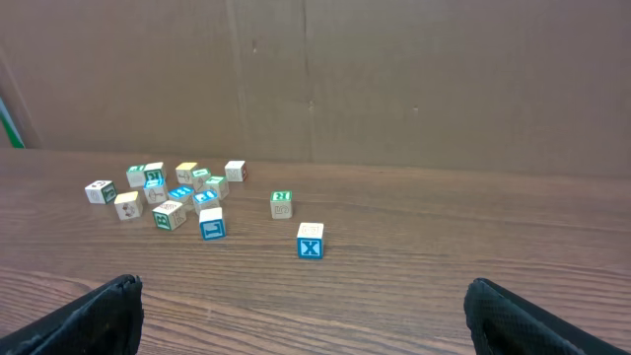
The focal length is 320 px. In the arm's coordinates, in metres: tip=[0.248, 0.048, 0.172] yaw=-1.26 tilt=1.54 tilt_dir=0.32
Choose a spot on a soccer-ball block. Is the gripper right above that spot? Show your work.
Soccer-ball block: at (281, 196)
Where the gripper would land: below the image
Gap right in the image ≈ -0.056 m
Gap up in the image ≈ 0.335 m
Image right, in the arm's axes = (cos(yaw), sin(yaw)) = (cos(-1.26), sin(-1.26)) = (0.306, -0.952)
Image up, in the arm's axes = (-sin(yaw), cos(yaw)) = (0.952, 0.306)
Move = gap right × image right + gap up × image up = -0.056 × (0.306, -0.952) + 0.335 × (0.952, 0.306) = (0.302, 0.156) m
Target = tip + move = (0.248, 0.048) + (0.302, 0.156) = (0.550, 0.204) m
Length of the move = √(0.302² + 0.156²) = 0.340 m
Lined up (within 0.02 m)? 0.340 ≥ 0.02, so no
